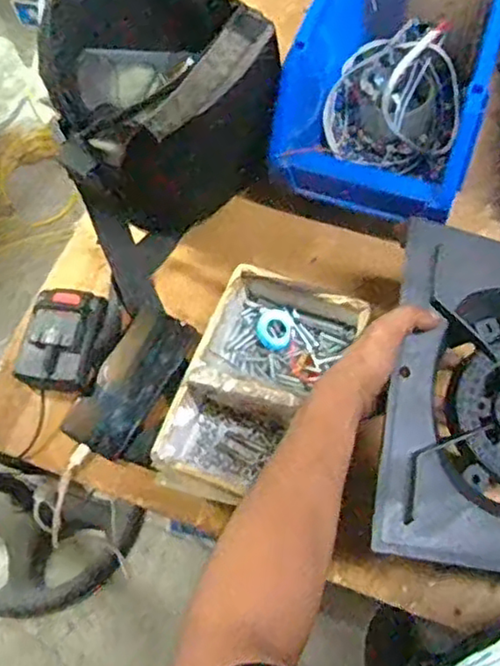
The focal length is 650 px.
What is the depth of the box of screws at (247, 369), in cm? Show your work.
Opposite edges: (305, 282), (198, 496)
Physical size: about 24.1 cm
Size in pixels = sqrt((305 - 198)^2 + (496 - 282)^2) = 239 px
Depth = focal length * physical size / size in pixels = 650 * 24.1 / 239 = 65.5 cm
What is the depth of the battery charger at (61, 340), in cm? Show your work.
Opposite edges: (22, 339), (119, 339)
Physical size: about 10.6 cm
Size in pixels = 119 - 22 = 97 px
Depth = focal length * physical size / size in pixels = 650 * 10.6 / 97 = 71.0 cm
